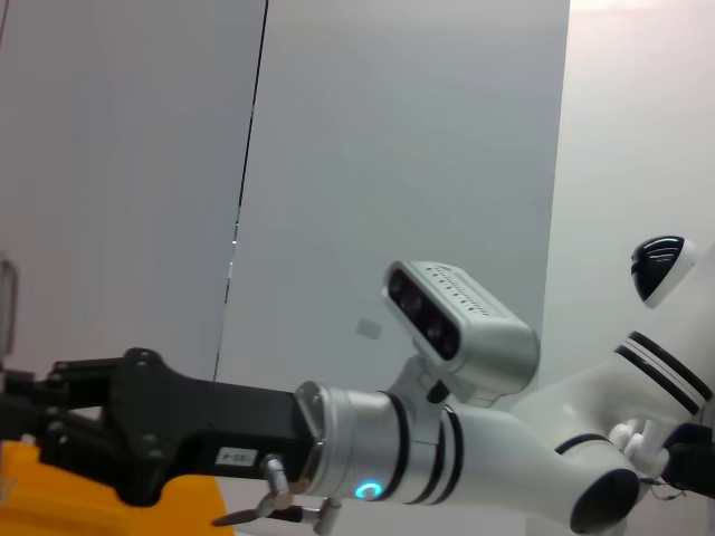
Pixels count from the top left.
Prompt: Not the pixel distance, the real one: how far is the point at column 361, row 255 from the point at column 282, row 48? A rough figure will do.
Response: 32 cm.

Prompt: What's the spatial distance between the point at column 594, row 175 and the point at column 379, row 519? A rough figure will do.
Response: 196 cm.

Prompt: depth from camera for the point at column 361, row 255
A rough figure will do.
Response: 87 cm.

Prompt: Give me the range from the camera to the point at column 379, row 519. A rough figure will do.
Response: 82 cm.

